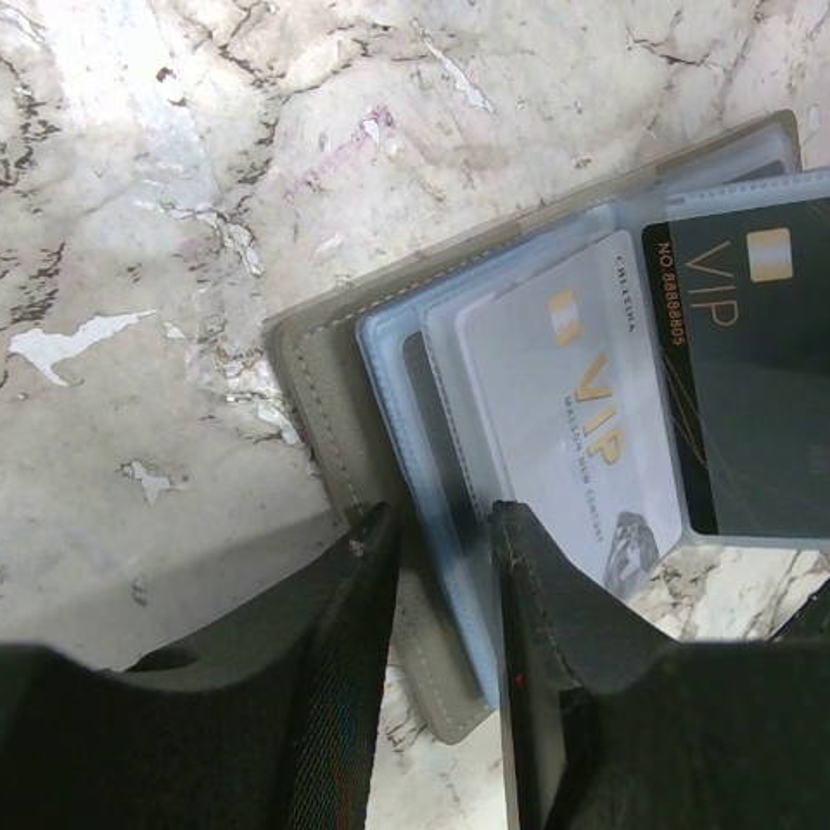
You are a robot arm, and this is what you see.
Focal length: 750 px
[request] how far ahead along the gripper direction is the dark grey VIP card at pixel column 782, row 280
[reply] around 4.1 cm
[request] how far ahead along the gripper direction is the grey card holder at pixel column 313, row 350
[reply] around 1.8 cm
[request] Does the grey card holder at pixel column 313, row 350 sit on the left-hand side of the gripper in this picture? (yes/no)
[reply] yes
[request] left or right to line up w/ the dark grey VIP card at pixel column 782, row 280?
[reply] right
